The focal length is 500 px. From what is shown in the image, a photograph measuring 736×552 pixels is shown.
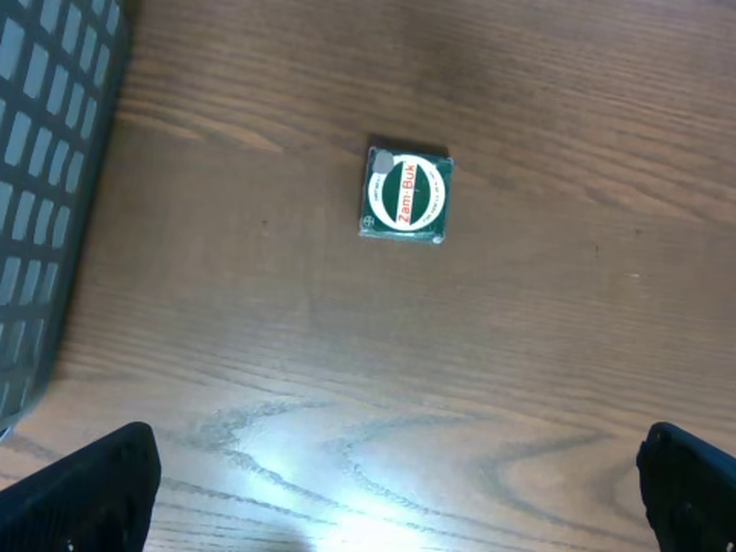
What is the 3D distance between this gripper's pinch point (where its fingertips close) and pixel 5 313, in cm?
27.3

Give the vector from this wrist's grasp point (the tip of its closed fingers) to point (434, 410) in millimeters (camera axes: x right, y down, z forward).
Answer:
(46, 68, 280)

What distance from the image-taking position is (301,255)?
0.379m

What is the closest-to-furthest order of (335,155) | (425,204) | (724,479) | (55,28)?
(724,479)
(55,28)
(425,204)
(335,155)

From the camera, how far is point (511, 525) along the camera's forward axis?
14.59 inches

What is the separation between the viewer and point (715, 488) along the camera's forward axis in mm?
70

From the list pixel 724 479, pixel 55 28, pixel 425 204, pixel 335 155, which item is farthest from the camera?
pixel 335 155

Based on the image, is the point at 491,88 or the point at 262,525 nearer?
the point at 262,525

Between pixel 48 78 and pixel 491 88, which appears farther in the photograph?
pixel 491 88

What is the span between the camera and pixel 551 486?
14.71 inches

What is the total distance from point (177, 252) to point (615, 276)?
340mm

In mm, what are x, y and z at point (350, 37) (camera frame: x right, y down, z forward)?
(-13, -188, 393)

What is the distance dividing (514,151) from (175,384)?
0.313 meters

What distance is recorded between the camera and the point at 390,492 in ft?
1.212

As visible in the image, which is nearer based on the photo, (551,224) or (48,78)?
(48,78)

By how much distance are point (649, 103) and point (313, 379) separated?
0.353 metres

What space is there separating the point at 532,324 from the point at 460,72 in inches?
8.19

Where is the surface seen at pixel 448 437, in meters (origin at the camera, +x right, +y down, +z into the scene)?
(0.061, 0.123, 0.374)

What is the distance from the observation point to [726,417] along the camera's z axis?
0.382m

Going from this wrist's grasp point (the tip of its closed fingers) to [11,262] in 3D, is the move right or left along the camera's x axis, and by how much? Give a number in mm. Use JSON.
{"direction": "left", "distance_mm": 195}

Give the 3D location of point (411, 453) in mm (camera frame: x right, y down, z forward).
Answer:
(33, 133, 372)

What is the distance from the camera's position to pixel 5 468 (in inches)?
14.21

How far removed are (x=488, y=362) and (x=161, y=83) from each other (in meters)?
0.327

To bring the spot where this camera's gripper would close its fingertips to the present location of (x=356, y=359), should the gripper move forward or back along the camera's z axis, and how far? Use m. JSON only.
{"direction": "forward", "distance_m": 0.281}

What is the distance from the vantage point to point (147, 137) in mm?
381

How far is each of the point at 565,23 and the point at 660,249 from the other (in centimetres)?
20.2

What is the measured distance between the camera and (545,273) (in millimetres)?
385
